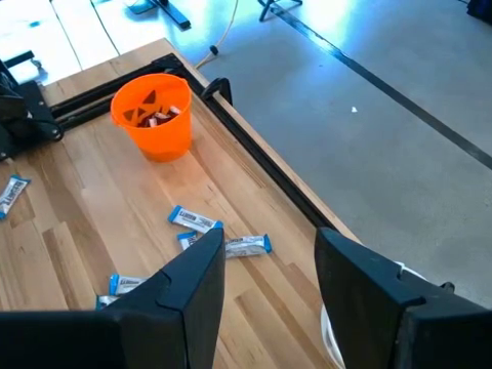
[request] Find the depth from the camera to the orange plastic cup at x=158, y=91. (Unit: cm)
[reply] 67.4
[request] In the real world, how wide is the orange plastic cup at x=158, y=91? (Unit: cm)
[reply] 14.1
